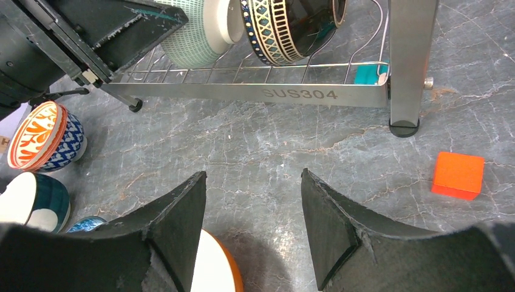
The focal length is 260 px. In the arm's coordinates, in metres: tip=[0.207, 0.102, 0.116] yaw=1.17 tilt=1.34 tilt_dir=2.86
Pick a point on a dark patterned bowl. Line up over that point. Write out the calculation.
Dark patterned bowl: pixel (290, 25)
Where the gripper would land: (309, 210)
Error right in the image ≈ 0.026 m (measured parallel to the ground, though from here the point appears left of the landing spot)
Error up in the image ≈ 0.112 m
Image right, in the arm's axes = (cos(yaw), sin(yaw)) = (cos(1.17), sin(1.17)) = (0.390, 0.921)
Image up, in the arm's axes = (-sin(yaw), cos(yaw)) = (-0.921, 0.390)
Move = error right × image right + error up × image up = 0.026 × (0.390, 0.921) + 0.112 × (-0.921, 0.390) = (-0.093, 0.068) m
Goal = tip + move = (0.207, 0.102) + (-0.093, 0.068) = (0.114, 0.170) m
Length of the move = √((-0.093)² + 0.068²) = 0.115 m
Already lined up (within 0.02 m)? 0.115 ≥ 0.02, so no
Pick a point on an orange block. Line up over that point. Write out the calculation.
Orange block: pixel (458, 168)
Where the gripper would land: (309, 210)
Error right in the image ≈ 0.113 m
Error up in the image ≈ 0.013 m
Image right, in the arm's axes = (cos(yaw), sin(yaw)) = (cos(1.17), sin(1.17)) = (0.390, 0.921)
Image up, in the arm's axes = (-sin(yaw), cos(yaw)) = (-0.921, 0.390)
Move = error right × image right + error up × image up = 0.113 × (0.390, 0.921) + 0.013 × (-0.921, 0.390) = (0.032, 0.109) m
Goal = tip + move = (0.207, 0.102) + (0.032, 0.109) = (0.239, 0.211) m
Length of the move = √(0.032² + 0.109²) = 0.114 m
Already lined up (within 0.02 m)? 0.114 ≥ 0.02, so no
